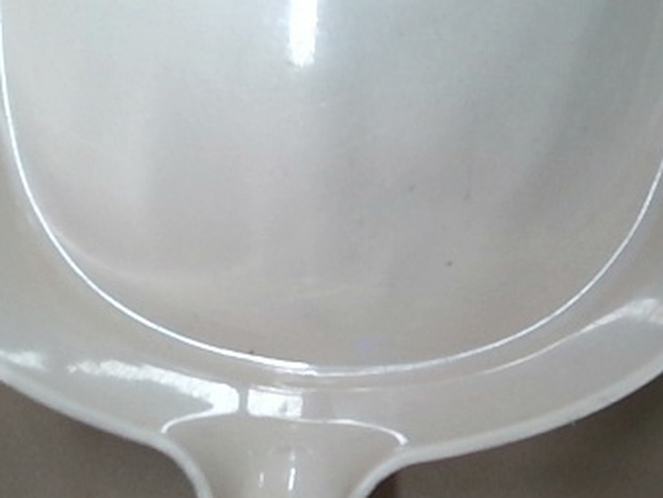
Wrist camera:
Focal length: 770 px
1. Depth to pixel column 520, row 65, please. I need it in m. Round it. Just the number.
0.21
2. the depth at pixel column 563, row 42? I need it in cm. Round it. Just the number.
21
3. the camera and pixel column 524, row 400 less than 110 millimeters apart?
No.
